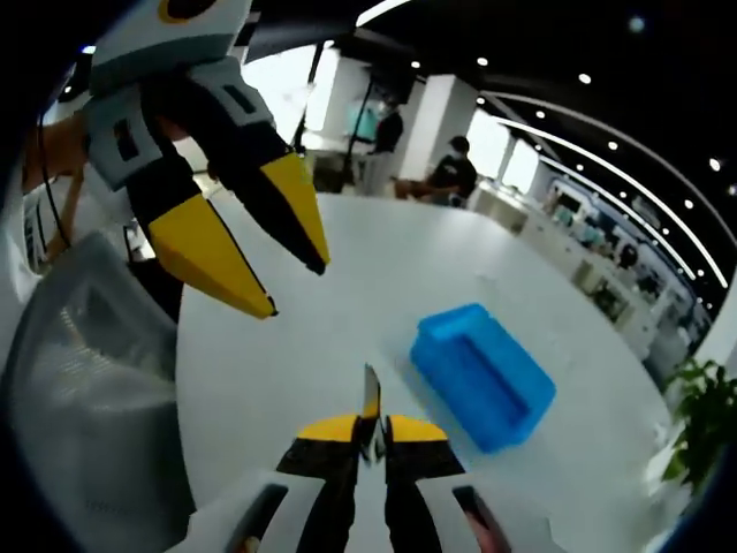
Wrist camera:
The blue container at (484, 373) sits 28.8 cm from the camera.
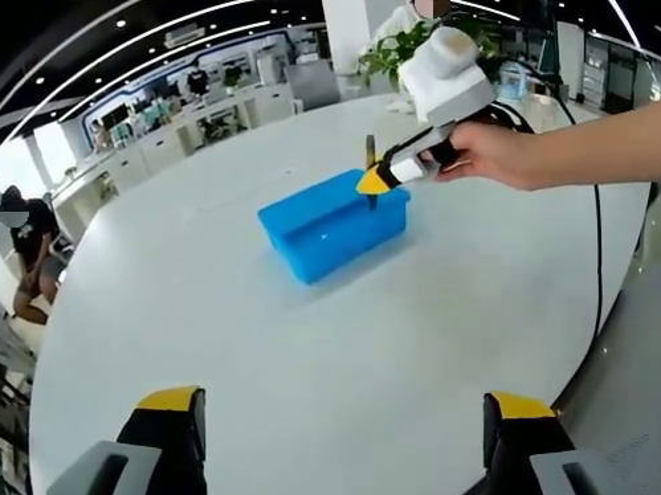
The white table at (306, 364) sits 24.5 cm from the camera.
